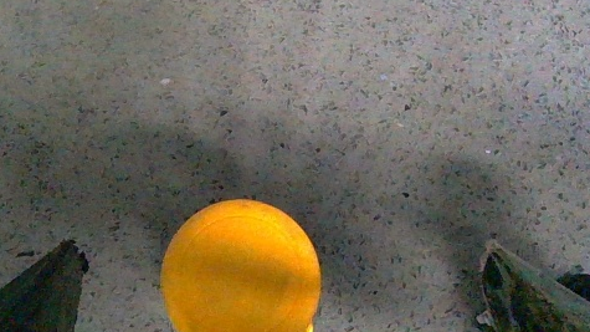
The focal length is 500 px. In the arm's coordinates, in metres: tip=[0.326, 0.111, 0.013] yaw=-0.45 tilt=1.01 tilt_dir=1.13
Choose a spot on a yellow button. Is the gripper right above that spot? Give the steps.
Yellow button: pixel (240, 280)
Where the gripper would land: (272, 272)
Gap right in the image ≈ -0.007 m
Gap up in the image ≈ -0.002 m
Image right, in the arm's axes = (cos(yaw), sin(yaw)) = (cos(-0.45), sin(-0.45)) = (0.900, -0.435)
Image up, in the arm's axes = (-sin(yaw), cos(yaw)) = (0.435, 0.900)
Move = gap right * image right + gap up * image up = -0.007 * (0.900, -0.435) + (-0.002) * (0.435, 0.900) = (-0.007, 0.001) m
Goal = tip + move = (0.326, 0.111) + (-0.007, 0.001) = (0.319, 0.112) m
Length of the move = sqrt((-0.007)^2 + 0.001^2) = 0.007 m
Lined up (within 0.02 m)? 0.007 < 0.02, so yes
